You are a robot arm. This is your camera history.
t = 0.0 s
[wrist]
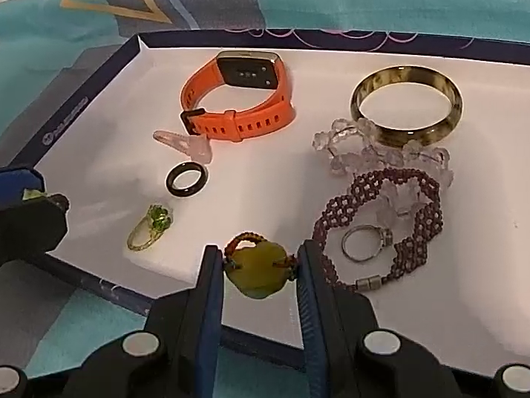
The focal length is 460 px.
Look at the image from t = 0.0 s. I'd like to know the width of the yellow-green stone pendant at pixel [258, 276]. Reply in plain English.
I'd estimate 0.019 metres.

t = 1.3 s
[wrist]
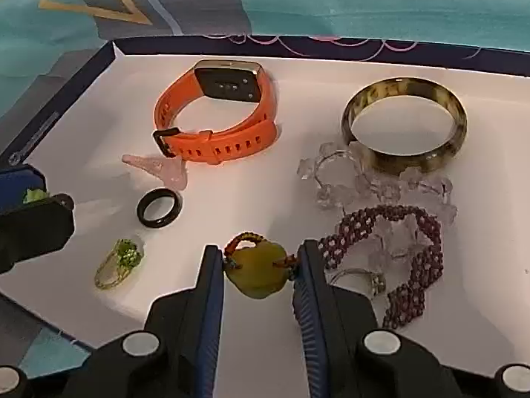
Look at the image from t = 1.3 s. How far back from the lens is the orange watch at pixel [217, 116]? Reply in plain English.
Approximately 0.258 metres.

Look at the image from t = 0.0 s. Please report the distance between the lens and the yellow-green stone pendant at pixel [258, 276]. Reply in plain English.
It's roughly 0.119 metres from the lens.

